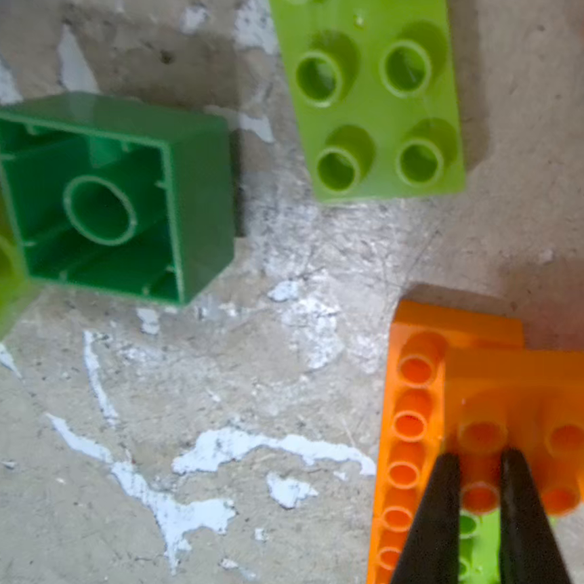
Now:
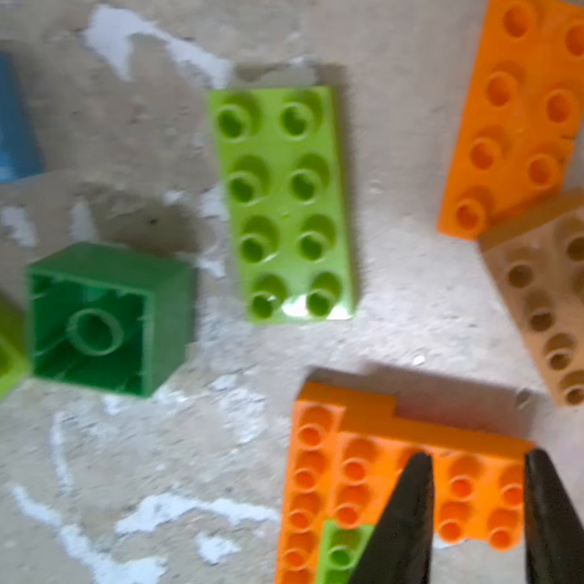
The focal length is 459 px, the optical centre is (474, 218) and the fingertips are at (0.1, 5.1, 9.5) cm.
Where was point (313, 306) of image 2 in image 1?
[410, 168]
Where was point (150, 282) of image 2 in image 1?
[165, 131]
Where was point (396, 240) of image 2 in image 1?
[521, 73]
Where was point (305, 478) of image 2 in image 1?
[408, 424]
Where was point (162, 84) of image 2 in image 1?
out of view
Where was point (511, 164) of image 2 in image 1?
out of view
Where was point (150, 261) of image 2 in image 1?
[166, 112]
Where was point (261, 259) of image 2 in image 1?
[328, 95]
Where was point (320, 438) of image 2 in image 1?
[428, 373]
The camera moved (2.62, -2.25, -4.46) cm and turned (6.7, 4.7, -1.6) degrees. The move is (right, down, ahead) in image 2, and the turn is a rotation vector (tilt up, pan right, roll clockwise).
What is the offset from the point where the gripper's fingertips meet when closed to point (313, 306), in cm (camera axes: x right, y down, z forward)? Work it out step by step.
Same point in image 1: (410, 168)
Lens distortion: small, but non-square pixels can throw off triangulation
Estimated depth ≈ 13.1 cm
Right of the camera = (x − centre x) × depth / focal length = (313 − 474) × 13.1 / 459 = -4.6 cm
Down from the camera = (y − centre y) × depth / focal length = (306 − 218) × 13.1 / 459 = 2.5 cm
From the fingertips = (right, down, depth) − fingertips = (-4.6, 2.5, 13.1) − (0.1, 5.1, 9.5) = (-4.7, -2.6, 3.6) cm
Would the fingertips close on that exact spot? no
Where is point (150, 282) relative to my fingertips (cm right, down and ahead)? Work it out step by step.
Same point in image 1: (165, 131)
Lens distortion: small
Corrected for the turn = (165, 131) rotated by (-6.7, -4.7, 1.6) degrees = (115, 173)
Shift in y = 173 − 282 = -109 px
Pixels from centre = 173 − 218 = -45 px
Depth = (focal length × move down − pixels from centre × move ahead) / shift = (459 × (-2.25) − (-45) × (-4.46)) / (-109) = (-1032.75 − 200.7) / (-109) = -1233.45 / (-109) = 11.3 cm
Right of the camera = (x − centre x) × depth / focal length = (150 − 474) × 11.3 / 459 = -8.0 cm
Down from the camera = (y − centre y) × depth / focal length = (282 − 218) × 11.3 / 459 = 1.6 cm
From the fingertips = (right, down, depth) − fingertips = (-8.0, 1.6, 11.3) − (0.1, 5.1, 9.5) = (-8.1, -3.5, 1.8) cm
Would the fingertips close on that exact spot? no
